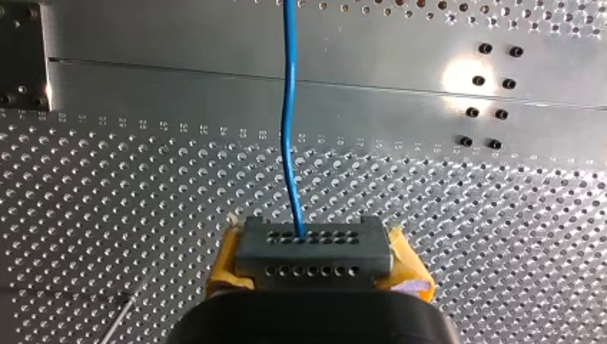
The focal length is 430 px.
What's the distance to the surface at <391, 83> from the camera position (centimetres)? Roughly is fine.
~42 cm.
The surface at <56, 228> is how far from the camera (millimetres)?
~468 mm.
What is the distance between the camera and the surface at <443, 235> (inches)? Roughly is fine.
~19 in.
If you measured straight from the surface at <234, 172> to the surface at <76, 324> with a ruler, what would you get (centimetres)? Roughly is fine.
~27 cm.
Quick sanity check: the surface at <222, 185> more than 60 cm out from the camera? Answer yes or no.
No.
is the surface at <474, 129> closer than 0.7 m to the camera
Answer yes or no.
Yes.
